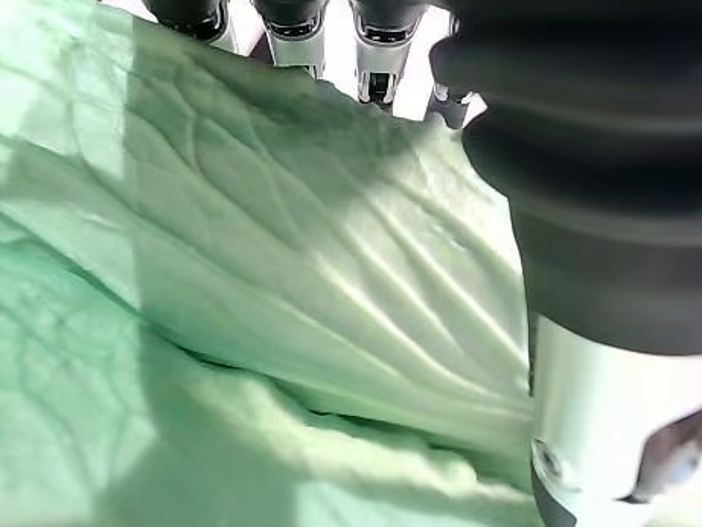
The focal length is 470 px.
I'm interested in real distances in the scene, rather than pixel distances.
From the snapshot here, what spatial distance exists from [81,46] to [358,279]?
0.085 m

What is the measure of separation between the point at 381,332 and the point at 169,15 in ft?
0.261

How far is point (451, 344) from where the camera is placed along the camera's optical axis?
0.097 meters

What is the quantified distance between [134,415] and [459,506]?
0.228 feet

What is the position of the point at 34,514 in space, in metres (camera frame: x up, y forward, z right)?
(-0.046, 0.087, -0.058)

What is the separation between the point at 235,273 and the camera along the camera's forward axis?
0.322 ft

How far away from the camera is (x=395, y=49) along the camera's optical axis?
0.370 ft

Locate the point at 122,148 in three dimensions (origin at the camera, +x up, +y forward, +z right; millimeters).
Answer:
(25, 104, -50)

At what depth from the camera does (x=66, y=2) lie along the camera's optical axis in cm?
11.6

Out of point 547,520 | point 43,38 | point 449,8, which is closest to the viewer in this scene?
point 449,8

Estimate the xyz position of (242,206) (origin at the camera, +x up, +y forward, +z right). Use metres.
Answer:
(0.012, 0.101, -0.023)

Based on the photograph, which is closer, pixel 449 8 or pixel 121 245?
pixel 449 8

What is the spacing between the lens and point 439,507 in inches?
3.93

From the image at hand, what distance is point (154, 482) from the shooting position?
0.095m

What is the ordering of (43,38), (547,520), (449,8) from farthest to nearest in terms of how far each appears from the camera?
(43,38)
(547,520)
(449,8)

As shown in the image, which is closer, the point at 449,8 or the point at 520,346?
the point at 449,8

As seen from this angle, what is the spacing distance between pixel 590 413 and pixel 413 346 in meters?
0.037

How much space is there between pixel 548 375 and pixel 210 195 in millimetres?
73

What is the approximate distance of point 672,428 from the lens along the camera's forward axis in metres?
0.065

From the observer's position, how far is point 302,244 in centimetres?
9.9

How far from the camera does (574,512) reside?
8.2 centimetres
